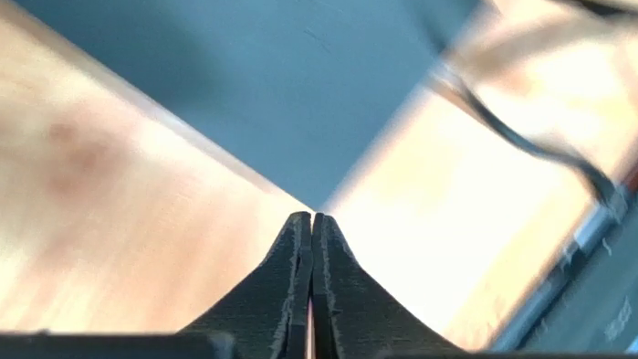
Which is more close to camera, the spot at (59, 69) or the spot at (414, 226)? the spot at (59, 69)
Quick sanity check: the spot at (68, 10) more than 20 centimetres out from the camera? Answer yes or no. no
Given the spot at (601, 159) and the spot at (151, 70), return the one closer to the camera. the spot at (151, 70)
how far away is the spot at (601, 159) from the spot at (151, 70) roughly 26.8 centimetres
